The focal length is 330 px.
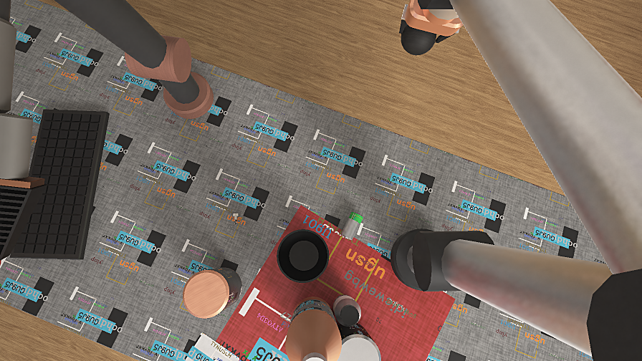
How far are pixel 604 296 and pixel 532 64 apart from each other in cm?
17.2

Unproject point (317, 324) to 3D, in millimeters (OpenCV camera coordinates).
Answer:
(-4, 187, 431)

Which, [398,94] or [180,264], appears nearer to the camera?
[180,264]

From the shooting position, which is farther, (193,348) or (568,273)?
(193,348)

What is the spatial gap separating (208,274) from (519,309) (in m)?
0.43

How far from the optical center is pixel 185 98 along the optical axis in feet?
2.15

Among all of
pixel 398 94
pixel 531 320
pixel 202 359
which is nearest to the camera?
pixel 531 320

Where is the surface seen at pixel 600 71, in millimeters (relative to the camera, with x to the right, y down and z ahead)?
(194, -75, 230)

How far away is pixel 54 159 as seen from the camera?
0.67m

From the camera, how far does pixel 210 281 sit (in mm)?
531

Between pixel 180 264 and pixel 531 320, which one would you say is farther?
pixel 180 264

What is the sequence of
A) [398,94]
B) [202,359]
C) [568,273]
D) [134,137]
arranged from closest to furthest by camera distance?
[568,273] → [202,359] → [134,137] → [398,94]

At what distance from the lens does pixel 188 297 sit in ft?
1.72

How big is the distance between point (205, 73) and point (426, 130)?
101.9cm

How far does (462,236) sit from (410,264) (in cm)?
14.2

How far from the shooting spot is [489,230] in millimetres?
673

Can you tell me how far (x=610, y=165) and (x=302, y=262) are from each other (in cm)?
52.1

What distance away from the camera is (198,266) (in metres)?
0.64

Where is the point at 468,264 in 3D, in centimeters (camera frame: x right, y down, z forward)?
(17.1, 9.8, 38.4)

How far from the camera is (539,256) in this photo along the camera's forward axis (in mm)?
299

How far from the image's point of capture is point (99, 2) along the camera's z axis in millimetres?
376

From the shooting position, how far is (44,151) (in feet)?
2.18

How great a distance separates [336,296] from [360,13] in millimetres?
1391
